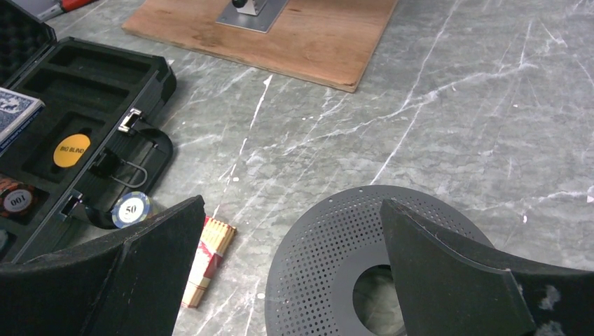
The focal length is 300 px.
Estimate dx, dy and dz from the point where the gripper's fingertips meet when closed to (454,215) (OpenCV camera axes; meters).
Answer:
(0.139, 0.025, 0.116)

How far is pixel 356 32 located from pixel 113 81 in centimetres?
35.9

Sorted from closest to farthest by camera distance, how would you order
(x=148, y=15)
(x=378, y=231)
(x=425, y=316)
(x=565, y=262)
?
(x=425, y=316) < (x=378, y=231) < (x=565, y=262) < (x=148, y=15)

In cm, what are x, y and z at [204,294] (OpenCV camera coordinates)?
(-10.4, 13.7, 32.4)

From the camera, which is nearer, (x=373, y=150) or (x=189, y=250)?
(x=189, y=250)

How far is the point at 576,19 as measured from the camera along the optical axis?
44.2cm

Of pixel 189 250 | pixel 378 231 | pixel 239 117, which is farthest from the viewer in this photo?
pixel 239 117

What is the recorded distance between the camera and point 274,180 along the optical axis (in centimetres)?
37.7

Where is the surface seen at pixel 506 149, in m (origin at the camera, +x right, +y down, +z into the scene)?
(0.244, -0.020, 0.360)

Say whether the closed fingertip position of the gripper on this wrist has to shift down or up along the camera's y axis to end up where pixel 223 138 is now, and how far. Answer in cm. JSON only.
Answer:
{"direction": "up", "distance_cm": 5.7}

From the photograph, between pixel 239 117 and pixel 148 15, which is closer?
pixel 239 117

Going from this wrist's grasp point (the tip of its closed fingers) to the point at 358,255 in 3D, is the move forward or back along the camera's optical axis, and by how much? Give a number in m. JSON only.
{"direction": "forward", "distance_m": 0.111}

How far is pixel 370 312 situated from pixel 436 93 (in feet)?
0.96

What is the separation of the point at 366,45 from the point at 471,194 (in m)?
0.26

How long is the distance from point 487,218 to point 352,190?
0.16 meters

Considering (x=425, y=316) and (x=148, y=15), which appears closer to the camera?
(x=425, y=316)

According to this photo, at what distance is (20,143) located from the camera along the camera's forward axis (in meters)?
0.38

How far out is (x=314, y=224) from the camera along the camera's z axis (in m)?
0.28

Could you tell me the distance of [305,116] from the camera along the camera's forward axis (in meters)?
0.42

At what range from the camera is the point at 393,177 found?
0.36m

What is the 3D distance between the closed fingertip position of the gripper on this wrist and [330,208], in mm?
137

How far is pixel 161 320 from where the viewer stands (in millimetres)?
107

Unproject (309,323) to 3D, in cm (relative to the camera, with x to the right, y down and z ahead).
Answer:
(0.6, 12.4, 24.0)

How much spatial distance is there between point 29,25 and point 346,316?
2.025 ft

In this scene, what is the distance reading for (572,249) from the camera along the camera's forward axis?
30.3 cm

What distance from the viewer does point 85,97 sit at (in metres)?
0.43

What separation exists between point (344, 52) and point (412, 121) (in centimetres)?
14.7
